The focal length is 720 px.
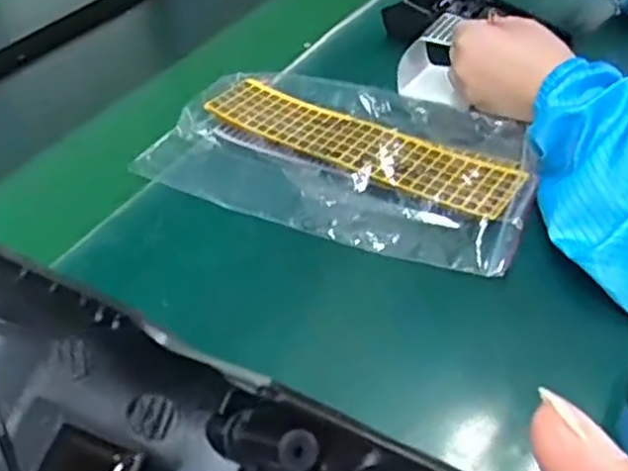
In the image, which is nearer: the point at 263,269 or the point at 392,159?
the point at 263,269

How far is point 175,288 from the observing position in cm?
47.3

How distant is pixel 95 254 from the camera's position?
0.488 meters

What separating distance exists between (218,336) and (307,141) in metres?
0.189

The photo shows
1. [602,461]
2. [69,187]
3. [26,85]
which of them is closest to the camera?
[602,461]

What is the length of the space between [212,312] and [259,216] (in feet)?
0.307

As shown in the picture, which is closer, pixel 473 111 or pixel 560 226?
pixel 560 226

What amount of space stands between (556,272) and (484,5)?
1.270 ft

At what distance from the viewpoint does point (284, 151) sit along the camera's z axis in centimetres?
56.9

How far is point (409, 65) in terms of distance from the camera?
70.0 centimetres

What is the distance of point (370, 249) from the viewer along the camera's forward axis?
1.600ft

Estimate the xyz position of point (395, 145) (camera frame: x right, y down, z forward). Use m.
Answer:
(0.062, -0.069, 0.553)

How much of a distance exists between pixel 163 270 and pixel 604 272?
0.926 feet

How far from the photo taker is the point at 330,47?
72.8 centimetres

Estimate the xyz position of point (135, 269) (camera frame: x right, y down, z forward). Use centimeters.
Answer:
(-12.0, 2.3, 48.1)

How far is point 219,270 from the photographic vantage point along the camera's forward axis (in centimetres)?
48.7

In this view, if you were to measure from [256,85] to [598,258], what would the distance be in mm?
334

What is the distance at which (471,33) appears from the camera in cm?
58.3

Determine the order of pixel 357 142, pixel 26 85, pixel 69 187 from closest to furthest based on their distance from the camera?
1. pixel 357 142
2. pixel 69 187
3. pixel 26 85

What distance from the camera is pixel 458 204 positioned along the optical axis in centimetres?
50.1

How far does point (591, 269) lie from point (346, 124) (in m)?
0.234

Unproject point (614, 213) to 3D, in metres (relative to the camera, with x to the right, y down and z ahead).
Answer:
(0.186, -0.014, 0.443)

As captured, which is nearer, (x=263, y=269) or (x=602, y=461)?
(x=602, y=461)
